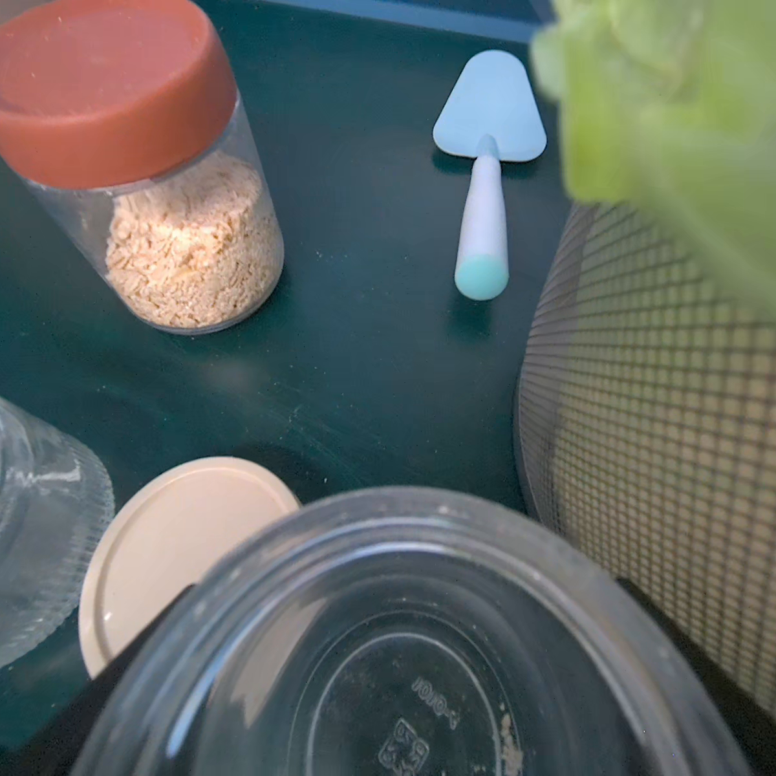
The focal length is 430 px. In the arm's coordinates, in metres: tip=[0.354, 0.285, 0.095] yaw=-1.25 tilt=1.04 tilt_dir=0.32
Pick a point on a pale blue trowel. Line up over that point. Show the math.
Pale blue trowel: pixel (489, 125)
Spot straight below the gripper: (396, 635)
Gap right in the picture ≈ 0.063 m
Gap up in the picture ≈ 0.282 m
Picture right, in the arm's axes = (cos(yaw), sin(yaw)) = (cos(-1.25), sin(-1.25)) = (0.315, -0.949)
Picture up, in the arm's axes = (-sin(yaw), cos(yaw)) = (0.949, 0.315)
Move = gap right × picture right + gap up × picture up = 0.063 × (0.315, -0.949) + 0.282 × (0.949, 0.315) = (0.287, 0.029) m
New position = tip + move = (0.354, 0.285) + (0.287, 0.029) = (0.641, 0.314) m
Length of the move = √(0.287² + 0.029²) = 0.288 m
Lined up already (within 0.02 m)? 0.288 ≥ 0.02, so no
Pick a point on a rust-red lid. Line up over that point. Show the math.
Rust-red lid: pixel (97, 85)
Spot straight below the gripper: (396, 635)
Gap right in the picture ≈ -0.093 m
Gap up in the picture ≈ 0.130 m
Picture right, in the arm's axes = (cos(yaw), sin(yaw)) = (cos(-1.25), sin(-1.25)) = (0.315, -0.949)
Picture up, in the arm's axes = (-sin(yaw), cos(yaw)) = (0.949, 0.315)
Move = gap right × picture right + gap up × picture up = -0.093 × (0.315, -0.949) + 0.130 × (0.949, 0.315) = (0.094, 0.129) m
New position = tip + move = (0.354, 0.285) + (0.094, 0.129) = (0.448, 0.414) m
Length of the move = √(0.094² + 0.129²) = 0.160 m
Lined up already (within 0.02 m)? 0.160 ≥ 0.02, so no
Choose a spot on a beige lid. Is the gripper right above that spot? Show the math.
Beige lid: pixel (213, 499)
Spot straight below the gripper: (396, 635)
Gap right in the picture ≈ -0.072 m
Gap up in the picture ≈ 0.041 m
Picture right, in the arm's axes = (cos(yaw), sin(yaw)) = (cos(-1.25), sin(-1.25)) = (0.315, -0.949)
Picture up, in the arm's axes = (-sin(yaw), cos(yaw)) = (0.949, 0.315)
Move = gap right × picture right + gap up × picture up = -0.072 × (0.315, -0.949) + 0.041 × (0.949, 0.315) = (0.016, 0.081) m
New position = tip + move = (0.354, 0.285) + (0.016, 0.081) = (0.370, 0.366) m
Length of the move = √(0.016² + 0.081²) = 0.083 m
Lined up (within 0.02 m)? 0.083 ≥ 0.02, so no
